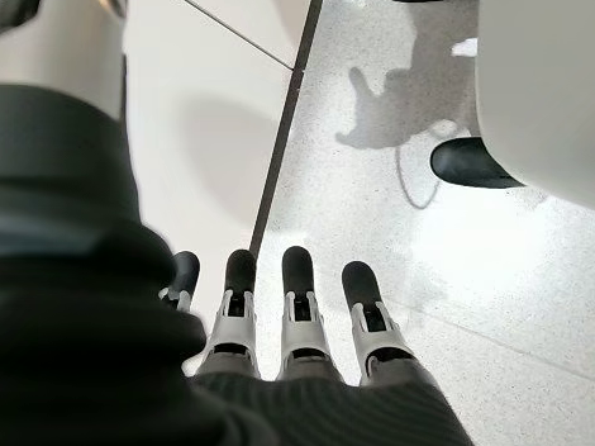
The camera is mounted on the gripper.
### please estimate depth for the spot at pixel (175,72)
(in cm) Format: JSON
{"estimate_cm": 35.7}

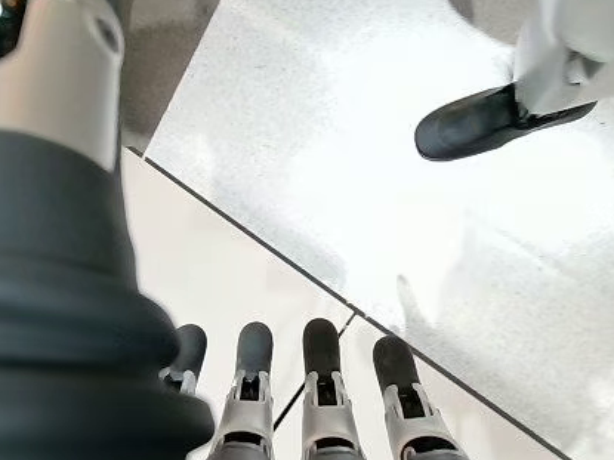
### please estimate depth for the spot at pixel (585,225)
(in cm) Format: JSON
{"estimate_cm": 56.5}

